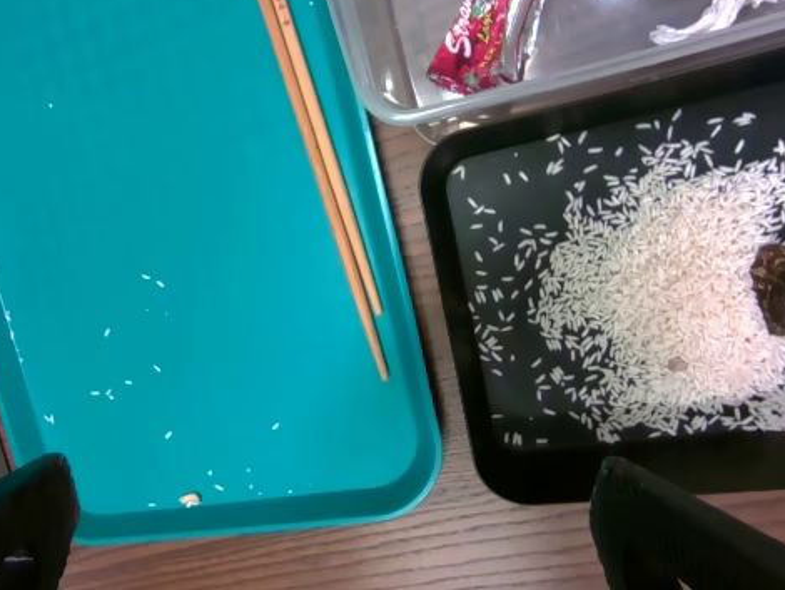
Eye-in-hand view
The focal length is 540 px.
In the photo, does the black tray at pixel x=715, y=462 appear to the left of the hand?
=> No
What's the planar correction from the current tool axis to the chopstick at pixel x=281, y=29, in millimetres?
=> left 29; up 77
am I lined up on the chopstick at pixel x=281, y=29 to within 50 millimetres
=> No
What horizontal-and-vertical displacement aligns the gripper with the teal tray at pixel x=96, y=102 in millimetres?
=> left 149; up 36
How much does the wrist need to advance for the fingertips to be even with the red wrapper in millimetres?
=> 212
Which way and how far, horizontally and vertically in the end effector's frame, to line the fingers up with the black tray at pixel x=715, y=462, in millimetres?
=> right 191; down 120
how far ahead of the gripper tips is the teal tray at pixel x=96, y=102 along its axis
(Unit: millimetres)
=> 283
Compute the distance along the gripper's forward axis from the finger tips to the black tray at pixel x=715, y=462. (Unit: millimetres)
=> 137
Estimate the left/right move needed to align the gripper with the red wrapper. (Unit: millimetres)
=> right 65
